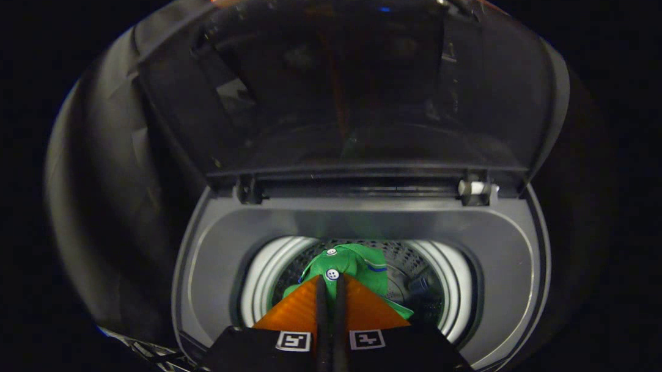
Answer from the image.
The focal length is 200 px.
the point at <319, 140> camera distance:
7.3 in.
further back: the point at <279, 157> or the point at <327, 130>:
The point at <279, 157>.
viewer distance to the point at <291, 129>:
7.1 in.
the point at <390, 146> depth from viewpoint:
7.0 in.
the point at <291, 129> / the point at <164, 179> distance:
21.7 in.
